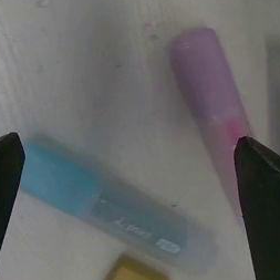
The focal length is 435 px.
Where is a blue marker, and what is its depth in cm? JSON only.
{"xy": [117, 208], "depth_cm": 21.7}
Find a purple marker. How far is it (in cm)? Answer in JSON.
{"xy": [209, 101], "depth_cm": 21.3}
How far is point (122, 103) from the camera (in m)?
0.222
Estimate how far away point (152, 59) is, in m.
0.219
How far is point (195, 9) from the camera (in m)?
0.216
